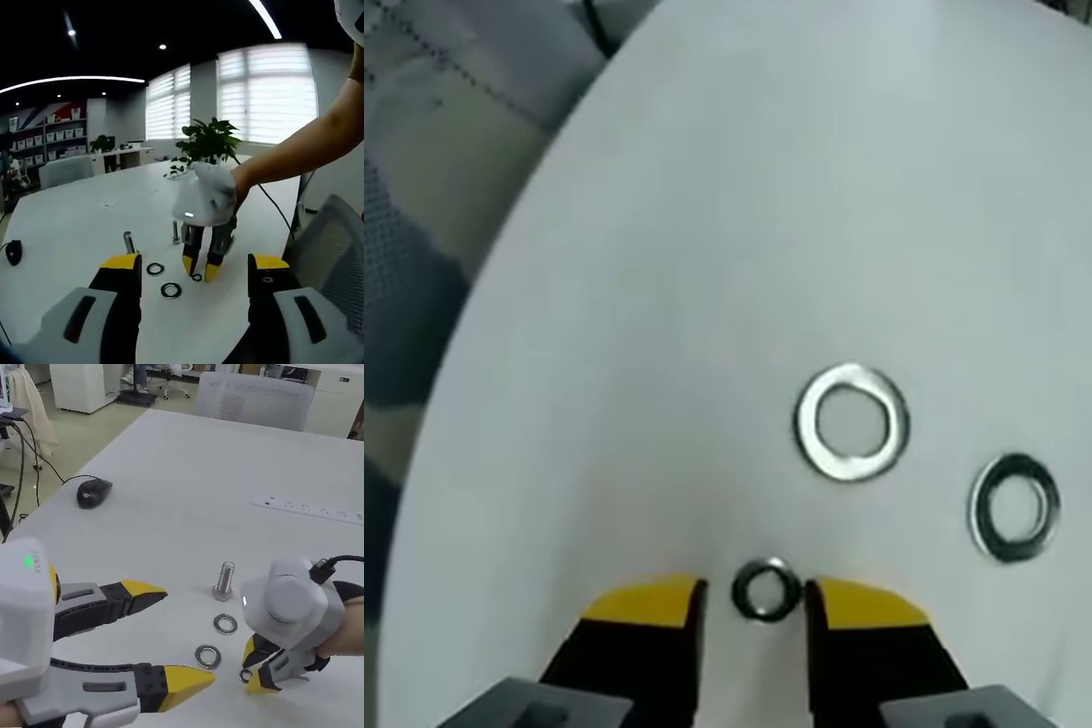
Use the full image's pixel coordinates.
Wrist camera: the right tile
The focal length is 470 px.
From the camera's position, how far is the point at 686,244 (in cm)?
15.8

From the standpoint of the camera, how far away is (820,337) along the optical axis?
0.144m

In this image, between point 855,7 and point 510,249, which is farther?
point 855,7

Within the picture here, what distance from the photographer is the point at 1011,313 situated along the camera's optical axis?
0.145 meters

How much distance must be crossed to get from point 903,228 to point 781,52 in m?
0.123

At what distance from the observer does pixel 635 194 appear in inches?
6.58

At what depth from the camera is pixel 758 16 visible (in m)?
0.214

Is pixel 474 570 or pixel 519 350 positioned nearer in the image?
pixel 474 570

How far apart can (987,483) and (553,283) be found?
0.159 m

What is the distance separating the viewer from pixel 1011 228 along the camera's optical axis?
6.21 inches

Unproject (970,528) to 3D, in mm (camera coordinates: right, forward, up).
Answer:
(73, 121, -50)

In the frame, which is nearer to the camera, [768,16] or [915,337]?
[915,337]

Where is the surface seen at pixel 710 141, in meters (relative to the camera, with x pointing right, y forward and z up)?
(-0.007, 0.175, 0.091)

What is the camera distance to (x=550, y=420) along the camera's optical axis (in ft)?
0.455

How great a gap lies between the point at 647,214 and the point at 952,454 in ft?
0.436

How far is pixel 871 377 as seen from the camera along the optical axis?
139 mm

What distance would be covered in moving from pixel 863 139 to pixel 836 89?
0.121 feet
